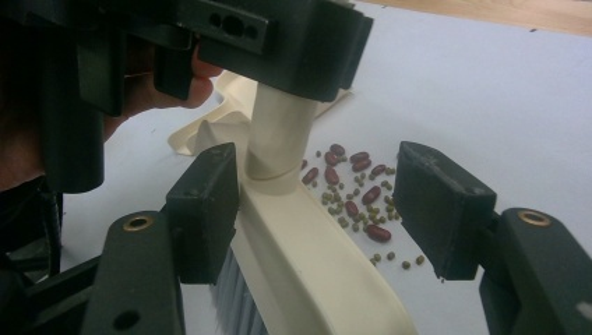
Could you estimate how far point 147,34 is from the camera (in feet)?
0.262

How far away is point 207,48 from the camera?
0.265 ft

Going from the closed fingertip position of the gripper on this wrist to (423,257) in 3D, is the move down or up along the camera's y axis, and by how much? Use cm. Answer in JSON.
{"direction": "down", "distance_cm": 4.4}

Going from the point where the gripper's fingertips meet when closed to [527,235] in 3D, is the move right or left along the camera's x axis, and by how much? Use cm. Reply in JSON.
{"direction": "right", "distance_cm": 3.8}

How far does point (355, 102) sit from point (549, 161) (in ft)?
0.528

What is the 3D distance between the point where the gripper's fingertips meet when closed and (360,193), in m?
0.121

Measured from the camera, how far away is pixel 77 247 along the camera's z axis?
291 mm

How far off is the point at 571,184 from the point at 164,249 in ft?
0.751

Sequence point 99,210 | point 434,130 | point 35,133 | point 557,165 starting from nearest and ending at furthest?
point 35,133 → point 557,165 → point 434,130 → point 99,210

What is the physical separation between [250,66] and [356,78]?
27.2cm

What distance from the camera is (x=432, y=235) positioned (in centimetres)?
8.2

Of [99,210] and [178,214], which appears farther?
[99,210]

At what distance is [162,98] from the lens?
0.453 feet

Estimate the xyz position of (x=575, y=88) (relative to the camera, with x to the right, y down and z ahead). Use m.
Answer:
(0.214, -0.061, 0.229)

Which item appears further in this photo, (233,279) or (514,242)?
(233,279)

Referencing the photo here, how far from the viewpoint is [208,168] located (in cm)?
8.5

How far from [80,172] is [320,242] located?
0.128 m

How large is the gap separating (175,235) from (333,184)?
0.178 meters

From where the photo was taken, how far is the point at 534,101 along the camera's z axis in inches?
9.19

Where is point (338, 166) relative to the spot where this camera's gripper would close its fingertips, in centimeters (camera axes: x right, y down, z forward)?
(2.7, -1.0, 13.8)

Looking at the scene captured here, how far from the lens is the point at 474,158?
21.6 cm

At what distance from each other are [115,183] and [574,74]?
449mm

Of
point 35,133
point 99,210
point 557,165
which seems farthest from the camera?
point 99,210

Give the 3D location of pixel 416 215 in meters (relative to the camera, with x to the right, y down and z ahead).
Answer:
(0.036, 0.014, 0.089)

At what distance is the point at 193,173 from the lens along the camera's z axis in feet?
0.269

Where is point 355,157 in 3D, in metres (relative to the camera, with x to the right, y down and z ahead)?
(0.050, -0.009, 0.250)

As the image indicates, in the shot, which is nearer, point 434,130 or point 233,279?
point 233,279
